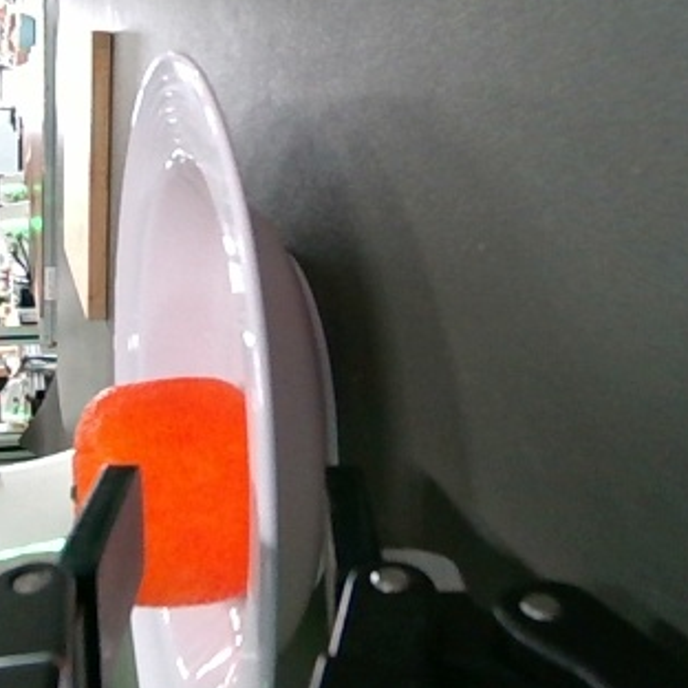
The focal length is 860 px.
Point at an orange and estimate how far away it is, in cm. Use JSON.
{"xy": [175, 490], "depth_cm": 21.8}
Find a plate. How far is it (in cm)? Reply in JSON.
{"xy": [197, 334], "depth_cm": 30.2}
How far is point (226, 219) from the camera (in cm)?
17.5
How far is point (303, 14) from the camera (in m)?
0.24
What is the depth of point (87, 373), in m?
0.86
